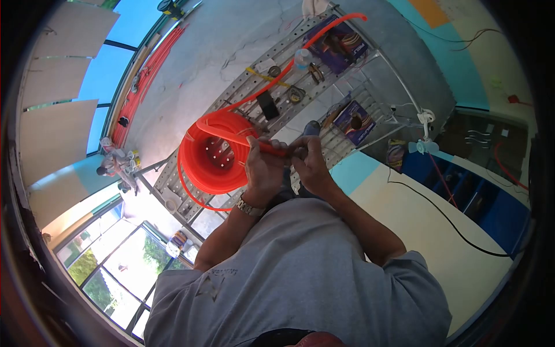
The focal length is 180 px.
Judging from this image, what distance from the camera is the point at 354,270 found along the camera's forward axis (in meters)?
0.20

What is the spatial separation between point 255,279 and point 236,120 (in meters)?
0.74

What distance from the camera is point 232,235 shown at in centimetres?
39.3

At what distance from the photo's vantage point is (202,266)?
14.97 inches

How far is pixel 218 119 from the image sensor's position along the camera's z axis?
77.4 cm

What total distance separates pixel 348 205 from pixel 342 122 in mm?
1000

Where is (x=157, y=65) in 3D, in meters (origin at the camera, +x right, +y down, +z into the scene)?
(-2.164, -2.091, 2.328)

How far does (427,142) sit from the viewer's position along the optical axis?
2.526ft

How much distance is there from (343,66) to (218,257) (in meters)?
0.95

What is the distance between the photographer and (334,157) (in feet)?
4.48

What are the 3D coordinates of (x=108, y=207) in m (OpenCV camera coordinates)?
(-3.901, 0.738, 2.824)

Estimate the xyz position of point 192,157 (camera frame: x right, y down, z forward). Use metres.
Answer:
(-0.386, -0.093, 0.799)

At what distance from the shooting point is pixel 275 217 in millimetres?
397

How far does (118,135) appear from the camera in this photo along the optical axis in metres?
2.71

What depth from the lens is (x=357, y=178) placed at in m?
1.65

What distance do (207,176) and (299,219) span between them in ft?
2.02

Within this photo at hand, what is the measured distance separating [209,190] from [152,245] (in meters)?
3.94
